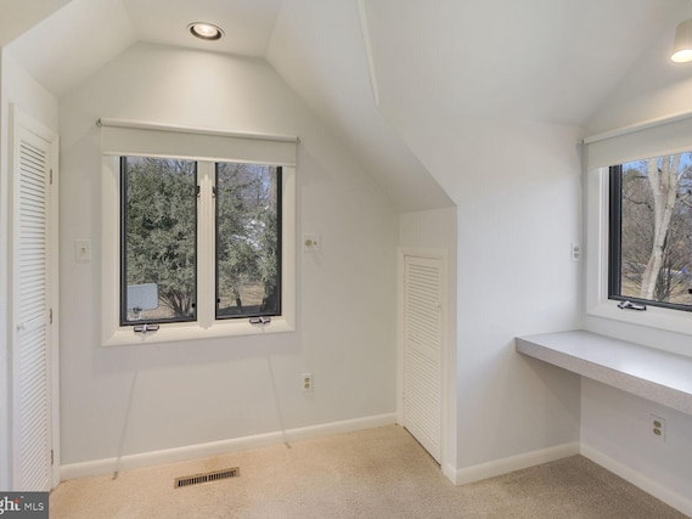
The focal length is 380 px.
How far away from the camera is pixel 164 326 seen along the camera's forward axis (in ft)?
7.95

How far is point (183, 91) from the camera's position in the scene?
2.37 meters

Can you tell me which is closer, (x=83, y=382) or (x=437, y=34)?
(x=437, y=34)

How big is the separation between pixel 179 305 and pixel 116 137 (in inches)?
42.5

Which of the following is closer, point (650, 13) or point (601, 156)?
point (650, 13)

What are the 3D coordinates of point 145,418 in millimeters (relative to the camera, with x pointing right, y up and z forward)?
(-1242, -989, 2362)

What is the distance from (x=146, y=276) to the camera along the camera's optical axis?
2.42m

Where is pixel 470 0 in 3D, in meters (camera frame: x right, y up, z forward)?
(0.55, 1.15, 1.66)

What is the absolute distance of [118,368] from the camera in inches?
91.2

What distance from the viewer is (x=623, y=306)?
225 centimetres

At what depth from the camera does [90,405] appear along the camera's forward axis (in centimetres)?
227

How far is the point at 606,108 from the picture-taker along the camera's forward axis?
225 cm

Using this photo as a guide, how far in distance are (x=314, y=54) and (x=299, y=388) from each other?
6.95ft

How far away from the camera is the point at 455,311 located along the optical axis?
2158mm

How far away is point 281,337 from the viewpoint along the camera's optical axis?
2.62 metres

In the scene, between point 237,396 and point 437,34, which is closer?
point 437,34

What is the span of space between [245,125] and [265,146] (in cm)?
18

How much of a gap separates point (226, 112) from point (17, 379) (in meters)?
1.81

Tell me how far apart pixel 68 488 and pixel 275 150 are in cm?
233

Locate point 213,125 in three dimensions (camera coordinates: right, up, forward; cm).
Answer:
(-84, 86, 242)

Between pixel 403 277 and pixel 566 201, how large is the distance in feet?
3.88
